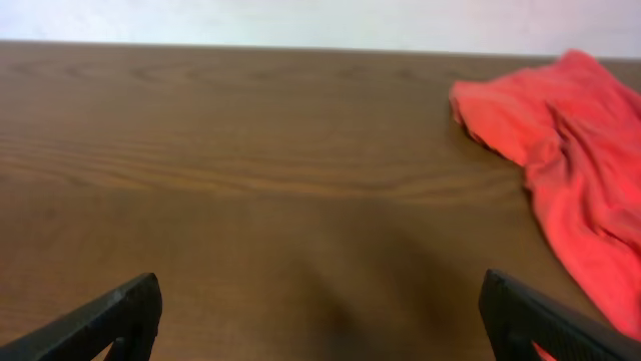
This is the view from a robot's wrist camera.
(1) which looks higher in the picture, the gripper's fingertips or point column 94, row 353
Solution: the gripper's fingertips
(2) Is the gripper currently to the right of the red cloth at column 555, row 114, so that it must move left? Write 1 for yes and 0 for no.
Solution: 0
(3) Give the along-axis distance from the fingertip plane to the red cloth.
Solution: ~13.0 inches
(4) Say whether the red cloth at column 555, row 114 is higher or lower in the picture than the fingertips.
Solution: higher
